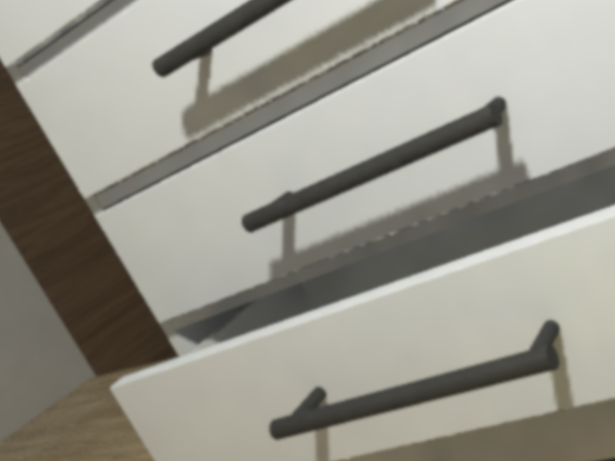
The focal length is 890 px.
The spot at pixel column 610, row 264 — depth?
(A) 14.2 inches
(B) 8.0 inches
A
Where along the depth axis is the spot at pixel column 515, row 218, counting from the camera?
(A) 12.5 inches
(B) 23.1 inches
B
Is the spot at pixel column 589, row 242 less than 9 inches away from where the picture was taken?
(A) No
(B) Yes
A
